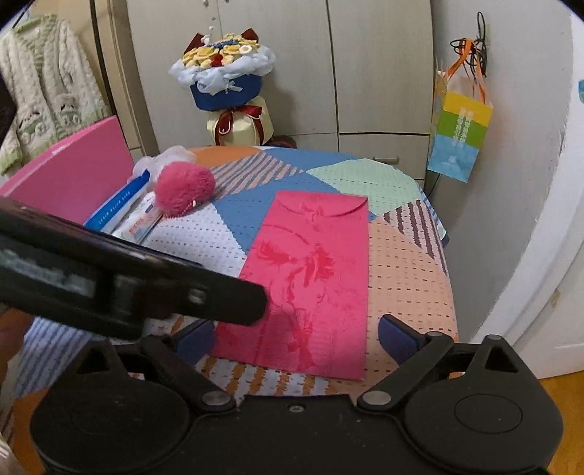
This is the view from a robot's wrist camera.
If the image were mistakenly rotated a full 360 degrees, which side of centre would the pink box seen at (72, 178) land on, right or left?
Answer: left
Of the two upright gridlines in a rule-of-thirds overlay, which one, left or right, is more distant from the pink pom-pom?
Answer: right
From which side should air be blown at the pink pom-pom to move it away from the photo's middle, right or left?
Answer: right
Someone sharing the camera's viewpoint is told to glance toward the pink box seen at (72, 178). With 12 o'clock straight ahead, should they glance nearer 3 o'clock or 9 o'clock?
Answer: 9 o'clock
